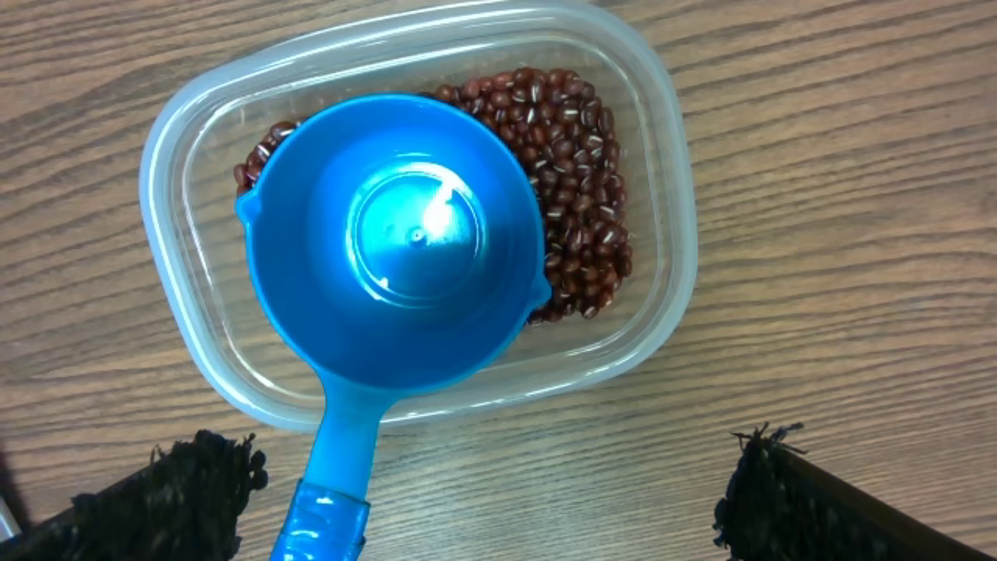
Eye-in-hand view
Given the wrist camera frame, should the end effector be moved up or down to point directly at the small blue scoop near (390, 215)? Move up in the image.
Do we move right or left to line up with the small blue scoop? Going by the photo, left.
